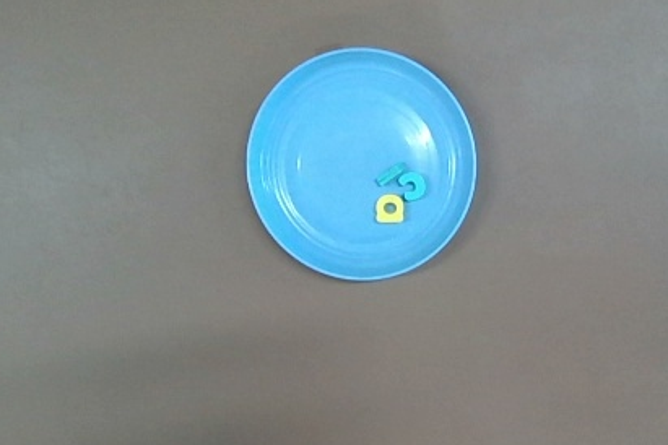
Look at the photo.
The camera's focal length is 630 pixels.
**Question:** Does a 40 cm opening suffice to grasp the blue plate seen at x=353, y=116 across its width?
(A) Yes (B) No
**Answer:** (A)

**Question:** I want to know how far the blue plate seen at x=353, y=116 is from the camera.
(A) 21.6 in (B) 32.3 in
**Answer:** (A)

